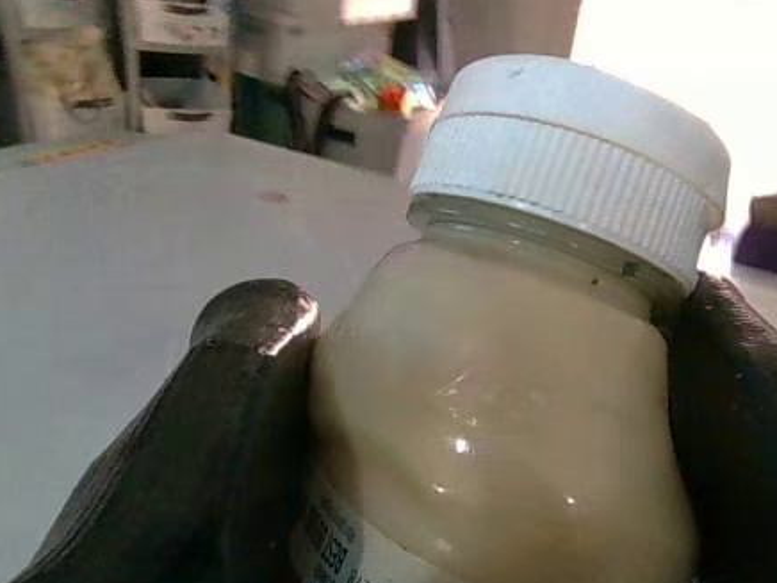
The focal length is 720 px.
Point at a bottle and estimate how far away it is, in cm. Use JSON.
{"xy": [494, 535], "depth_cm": 6.3}
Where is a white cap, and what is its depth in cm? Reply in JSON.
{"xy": [546, 138], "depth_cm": 7.2}
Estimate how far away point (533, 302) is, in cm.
7.1
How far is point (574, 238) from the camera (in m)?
0.071
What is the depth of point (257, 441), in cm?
6.4
